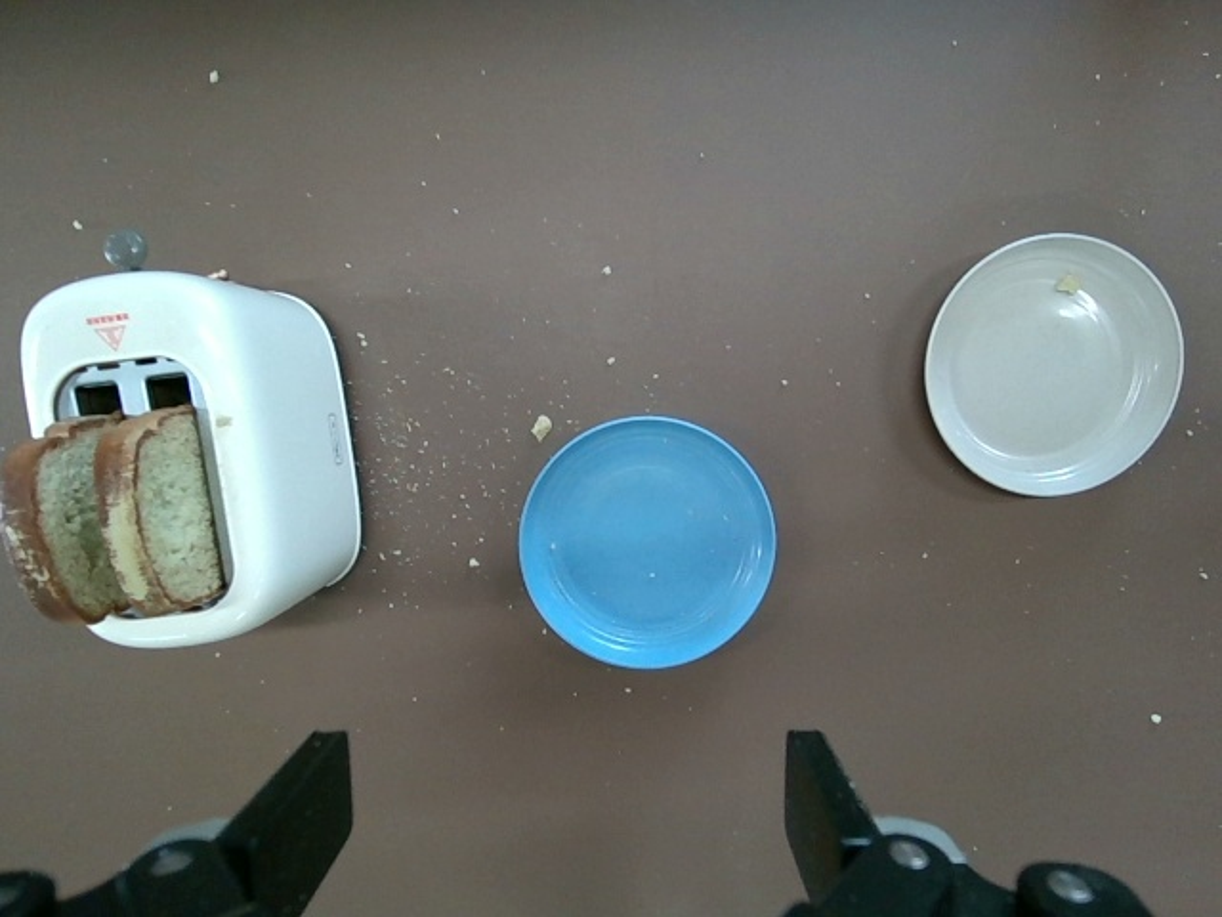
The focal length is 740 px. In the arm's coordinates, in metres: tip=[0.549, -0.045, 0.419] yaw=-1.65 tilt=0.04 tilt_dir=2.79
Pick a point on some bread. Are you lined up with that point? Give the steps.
Bread: pixel (48, 497)
Spot straight below the gripper: (611, 476)
Offset right in the image ≈ -0.276 m
Offset up in the image ≈ 0.025 m, after correcting for the viewing angle (in raw pixels, the point is below the landing spot)
Image right, in the arm's axes = (cos(yaw), sin(yaw)) = (cos(-1.65), sin(-1.65)) = (-0.079, -0.997)
Image up, in the arm's axes = (-sin(yaw), cos(yaw)) = (0.997, -0.079)
Move = offset right × image right + offset up × image up = -0.276 × (-0.079, -0.997) + 0.025 × (0.997, -0.079) = (0.047, 0.273) m
Target = tip + move = (0.549, -0.045) + (0.047, 0.273) = (0.596, 0.228) m
Distance to move = √(0.047² + 0.273²) = 0.277 m
Lined up (within 0.02 m)? 0.277 ≥ 0.02, so no
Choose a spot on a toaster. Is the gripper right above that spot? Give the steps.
Toaster: pixel (138, 342)
Spot straight below the gripper: (611, 476)
Offset right in the image ≈ -0.263 m
Offset up in the image ≈ 0.104 m
Image right, in the arm's axes = (cos(yaw), sin(yaw)) = (cos(-1.65), sin(-1.65)) = (-0.079, -0.997)
Image up, in the arm's axes = (-sin(yaw), cos(yaw)) = (0.997, -0.079)
Move = offset right × image right + offset up × image up = -0.263 × (-0.079, -0.997) + 0.104 × (0.997, -0.079) = (0.124, 0.254) m
Target = tip + move = (0.549, -0.045) + (0.124, 0.254) = (0.673, 0.209) m
Distance to move = √(0.124² + 0.254²) = 0.283 m
Lined up (within 0.02 m)? 0.283 ≥ 0.02, so no
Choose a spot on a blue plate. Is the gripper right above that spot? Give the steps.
Blue plate: pixel (646, 539)
Spot straight below the gripper: (611, 476)
Offset right in the image ≈ 0.027 m
Offset up in the image ≈ -0.052 m
Image right, in the arm's axes = (cos(yaw), sin(yaw)) = (cos(-1.65), sin(-1.65)) = (-0.079, -0.997)
Image up, in the arm's axes = (-sin(yaw), cos(yaw)) = (0.997, -0.079)
Move = offset right × image right + offset up × image up = 0.027 × (-0.079, -0.997) + (-0.052) × (0.997, -0.079) = (-0.054, -0.023) m
Target = tip + move = (0.549, -0.045) + (-0.054, -0.023) = (0.495, -0.068) m
Distance to move = √((-0.054)² + (-0.023)²) = 0.059 m
Lined up (within 0.02 m)? 0.059 ≥ 0.02, so no
